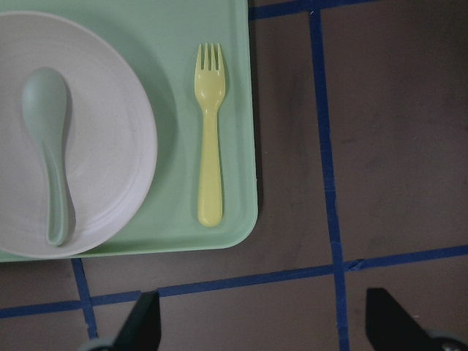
How far should the hand move laterally to line up with the yellow fork at (210, 82)?
(A) 34 mm right (B) 34 mm left
Answer: (B)
Determine if the end effector, advanced 95 mm along its pointing direction, would still be short of the spoon at (44, 89).
(A) Yes (B) No
Answer: (A)
At what distance from the camera does the yellow fork at (210, 82) appear?
(A) 285 mm (B) 132 mm (C) 194 mm (D) 417 mm
Answer: (A)
If the end effector should aim straight at the spoon at (44, 89), what in-plane move is needed?
(A) 173 mm right / 117 mm up (B) 173 mm right / 117 mm down (C) 173 mm left / 117 mm down (D) 173 mm left / 117 mm up
Answer: (D)
To aim at the yellow fork at (210, 82), must I shift up or down in what my camera sees?
(A) down (B) up
Answer: (B)
